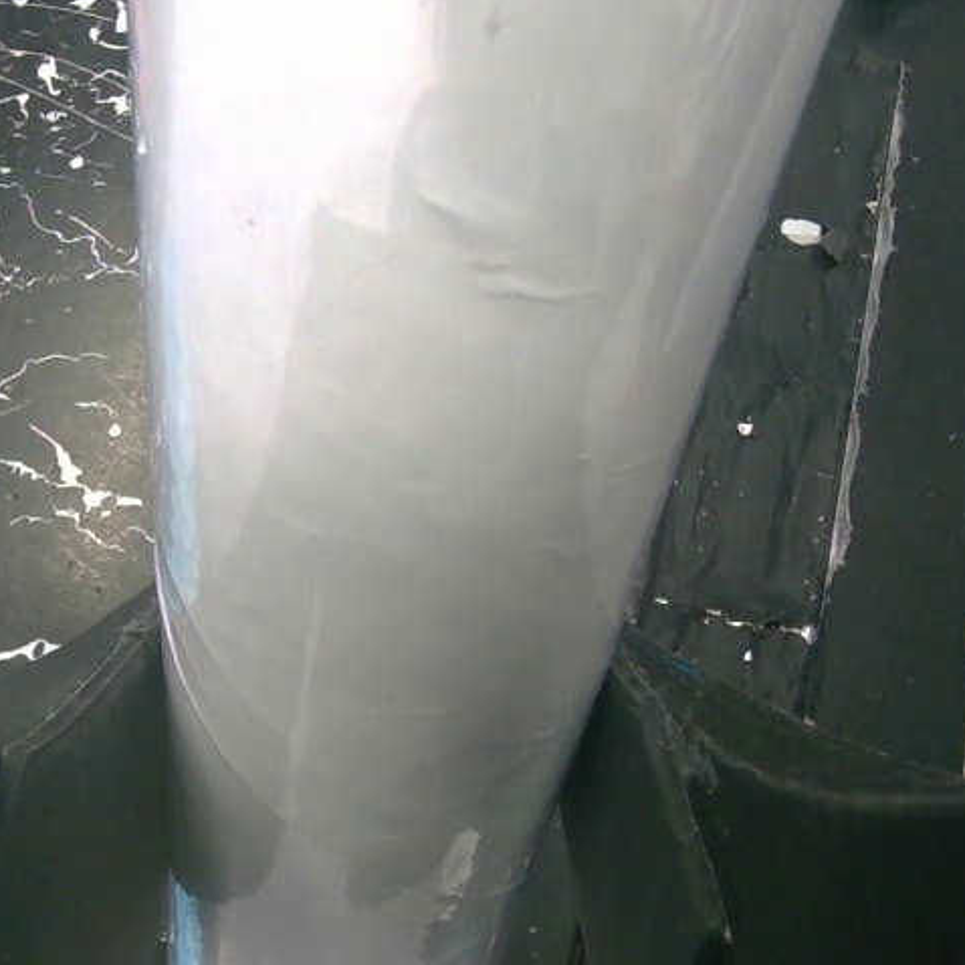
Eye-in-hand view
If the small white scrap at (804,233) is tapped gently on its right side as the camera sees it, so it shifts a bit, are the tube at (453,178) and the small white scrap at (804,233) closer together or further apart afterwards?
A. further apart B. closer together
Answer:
B. closer together
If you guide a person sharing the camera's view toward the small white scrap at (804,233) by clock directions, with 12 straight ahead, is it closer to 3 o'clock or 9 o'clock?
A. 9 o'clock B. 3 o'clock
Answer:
B. 3 o'clock
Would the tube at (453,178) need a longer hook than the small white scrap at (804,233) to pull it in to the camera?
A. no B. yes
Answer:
A. no
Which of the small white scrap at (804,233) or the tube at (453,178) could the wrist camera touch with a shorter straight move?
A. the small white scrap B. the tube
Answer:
B. the tube
